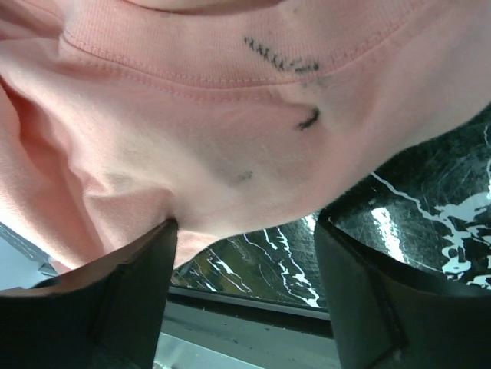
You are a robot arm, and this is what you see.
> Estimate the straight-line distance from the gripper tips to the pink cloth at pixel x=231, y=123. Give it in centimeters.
6.7
